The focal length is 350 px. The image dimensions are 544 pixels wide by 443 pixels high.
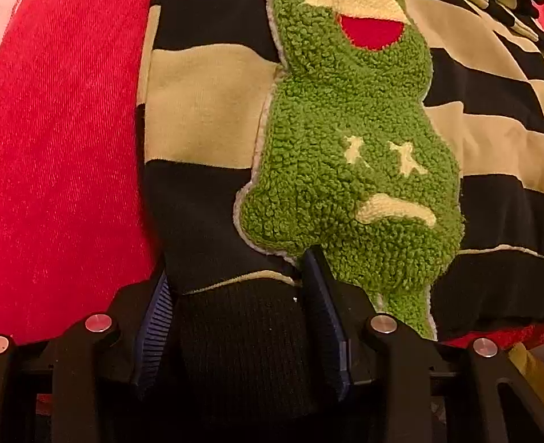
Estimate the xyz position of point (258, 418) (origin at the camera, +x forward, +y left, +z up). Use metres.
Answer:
(0.085, 0.003, -0.053)

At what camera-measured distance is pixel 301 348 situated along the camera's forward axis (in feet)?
0.303

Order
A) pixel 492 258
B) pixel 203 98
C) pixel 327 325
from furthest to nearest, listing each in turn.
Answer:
pixel 492 258, pixel 203 98, pixel 327 325

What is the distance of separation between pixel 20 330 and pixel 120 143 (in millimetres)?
72

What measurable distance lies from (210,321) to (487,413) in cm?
7.1

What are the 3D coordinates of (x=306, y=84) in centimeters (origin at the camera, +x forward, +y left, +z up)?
(12.5, -1.4, 5.1)

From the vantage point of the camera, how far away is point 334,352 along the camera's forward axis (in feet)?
0.249

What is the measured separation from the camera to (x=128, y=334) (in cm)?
7.2

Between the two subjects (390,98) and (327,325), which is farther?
(390,98)

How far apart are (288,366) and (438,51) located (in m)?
0.188

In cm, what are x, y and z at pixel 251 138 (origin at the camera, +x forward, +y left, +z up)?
(11.0, 0.6, 2.6)

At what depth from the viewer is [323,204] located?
11.0cm

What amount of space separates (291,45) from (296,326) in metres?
0.096

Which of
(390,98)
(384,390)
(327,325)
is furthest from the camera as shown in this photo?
(390,98)

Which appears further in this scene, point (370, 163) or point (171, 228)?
point (370, 163)

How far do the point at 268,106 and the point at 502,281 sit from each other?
0.173 meters

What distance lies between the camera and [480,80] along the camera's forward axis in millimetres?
190

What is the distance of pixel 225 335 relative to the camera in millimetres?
90

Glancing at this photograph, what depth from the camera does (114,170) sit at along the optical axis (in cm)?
10.3

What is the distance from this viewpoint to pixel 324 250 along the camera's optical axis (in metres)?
0.113

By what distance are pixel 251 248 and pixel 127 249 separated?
4.0 cm

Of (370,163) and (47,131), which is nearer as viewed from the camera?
(47,131)

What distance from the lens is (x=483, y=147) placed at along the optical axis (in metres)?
0.171
